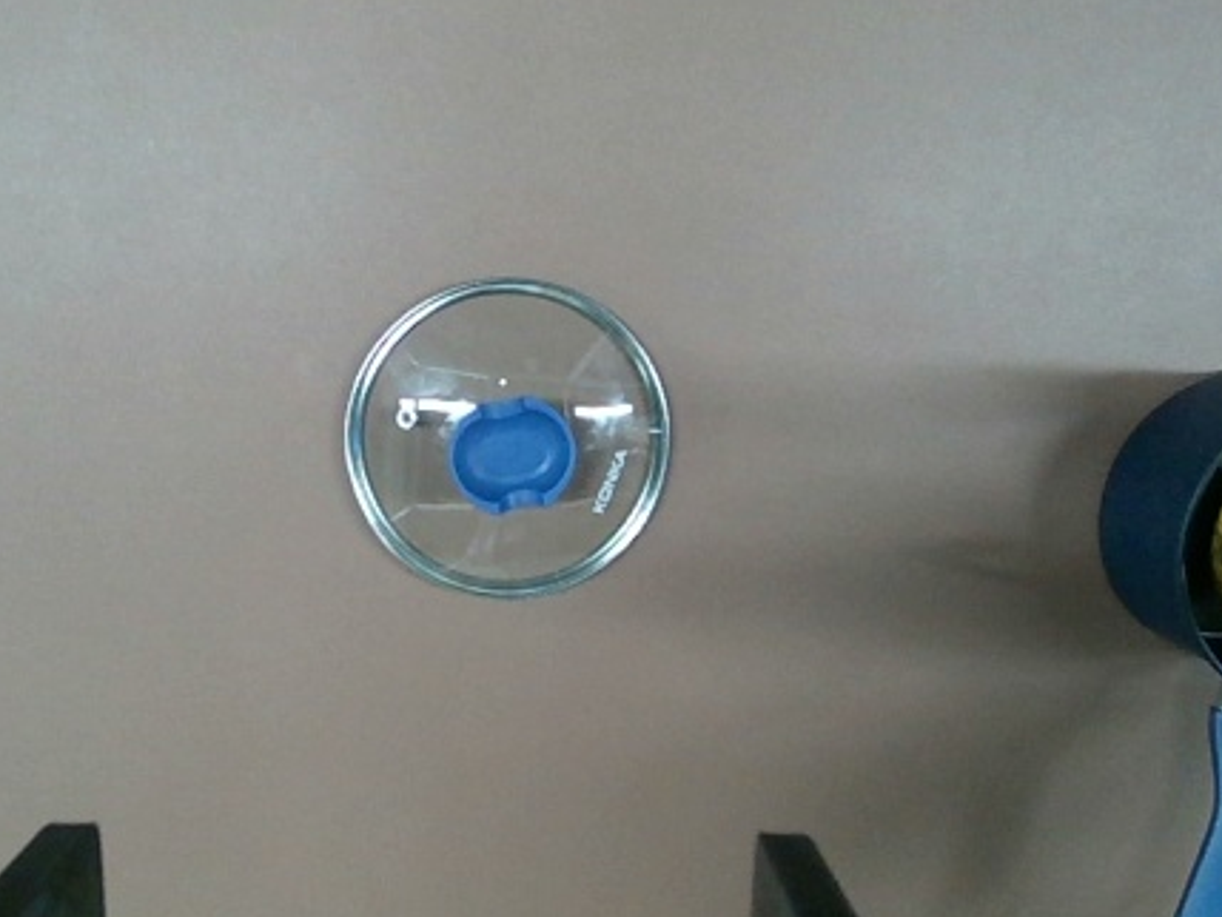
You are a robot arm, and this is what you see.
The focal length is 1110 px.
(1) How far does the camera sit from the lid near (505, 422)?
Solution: 55.0 centimeters
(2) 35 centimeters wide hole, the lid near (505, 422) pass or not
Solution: yes
